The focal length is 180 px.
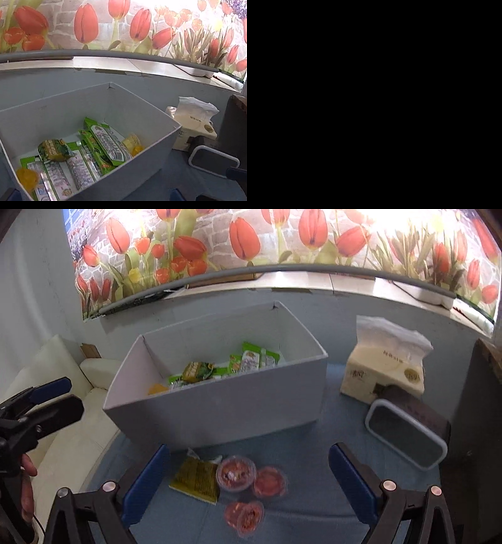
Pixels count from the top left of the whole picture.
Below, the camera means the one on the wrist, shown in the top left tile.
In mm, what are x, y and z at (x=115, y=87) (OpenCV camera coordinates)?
(-20, -33, 437)

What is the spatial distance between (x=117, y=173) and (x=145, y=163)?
0.07 m

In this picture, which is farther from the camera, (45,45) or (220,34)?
(220,34)

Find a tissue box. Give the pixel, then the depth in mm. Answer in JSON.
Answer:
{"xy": [193, 122], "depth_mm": 437}

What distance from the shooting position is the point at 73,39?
413 millimetres

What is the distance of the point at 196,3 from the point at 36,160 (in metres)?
0.62

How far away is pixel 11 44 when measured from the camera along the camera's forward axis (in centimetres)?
35.0

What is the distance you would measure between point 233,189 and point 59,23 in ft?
1.95

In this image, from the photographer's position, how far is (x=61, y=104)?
0.35 metres

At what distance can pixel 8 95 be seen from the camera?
0.43 meters

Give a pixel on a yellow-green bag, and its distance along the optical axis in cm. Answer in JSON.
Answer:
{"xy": [54, 150], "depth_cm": 31.5}

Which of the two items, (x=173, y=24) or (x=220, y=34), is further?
(x=220, y=34)

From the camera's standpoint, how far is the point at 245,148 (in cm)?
105.8

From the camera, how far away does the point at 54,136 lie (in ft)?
1.20

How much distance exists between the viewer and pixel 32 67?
16.95 inches

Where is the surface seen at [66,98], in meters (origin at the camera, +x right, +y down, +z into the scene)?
(-0.116, -0.006, 0.358)

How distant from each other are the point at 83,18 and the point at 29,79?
21.5 centimetres

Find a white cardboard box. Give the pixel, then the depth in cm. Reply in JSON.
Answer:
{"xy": [115, 195], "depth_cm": 24.8}

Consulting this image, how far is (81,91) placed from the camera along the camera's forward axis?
15.08 inches

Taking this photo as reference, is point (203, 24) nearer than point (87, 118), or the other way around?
point (87, 118)
